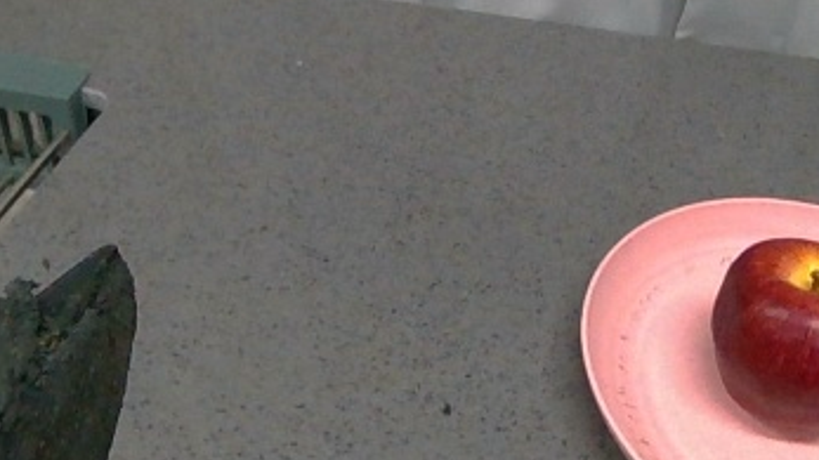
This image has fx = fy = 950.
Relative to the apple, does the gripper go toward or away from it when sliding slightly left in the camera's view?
away from

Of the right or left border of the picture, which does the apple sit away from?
left

